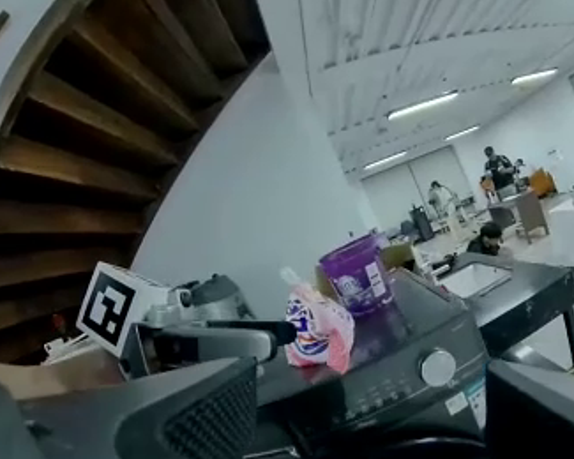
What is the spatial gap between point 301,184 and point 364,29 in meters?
1.463

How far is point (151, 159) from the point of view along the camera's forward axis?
165.1 cm

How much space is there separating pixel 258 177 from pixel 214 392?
6.020 feet

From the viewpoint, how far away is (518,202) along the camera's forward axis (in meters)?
2.752

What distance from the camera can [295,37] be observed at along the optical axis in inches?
62.25

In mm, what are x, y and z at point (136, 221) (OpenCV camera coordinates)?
(-1046, -57, 1867)

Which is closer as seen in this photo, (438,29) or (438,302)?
(438,302)

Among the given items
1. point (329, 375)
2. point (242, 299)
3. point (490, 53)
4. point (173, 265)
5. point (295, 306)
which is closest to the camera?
point (329, 375)

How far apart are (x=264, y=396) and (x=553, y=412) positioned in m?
0.501

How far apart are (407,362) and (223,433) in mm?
406

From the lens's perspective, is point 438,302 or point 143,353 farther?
point 438,302

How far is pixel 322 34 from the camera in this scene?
188.8 cm

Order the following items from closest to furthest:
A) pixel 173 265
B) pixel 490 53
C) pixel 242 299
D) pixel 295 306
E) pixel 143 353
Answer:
pixel 143 353, pixel 295 306, pixel 242 299, pixel 173 265, pixel 490 53

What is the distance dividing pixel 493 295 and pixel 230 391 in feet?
3.753

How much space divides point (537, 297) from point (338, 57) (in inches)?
97.81

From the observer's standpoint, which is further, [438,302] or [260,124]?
[260,124]

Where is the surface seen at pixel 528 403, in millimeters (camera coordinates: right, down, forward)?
(60, 47, 43)

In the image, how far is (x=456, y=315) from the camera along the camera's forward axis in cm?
37.8

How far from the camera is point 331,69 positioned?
237.0 cm

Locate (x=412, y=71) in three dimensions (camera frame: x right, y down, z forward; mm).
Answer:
(1371, -1919, 2667)

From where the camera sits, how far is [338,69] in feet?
7.876

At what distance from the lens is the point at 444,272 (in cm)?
143.5

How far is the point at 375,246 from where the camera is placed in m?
0.631
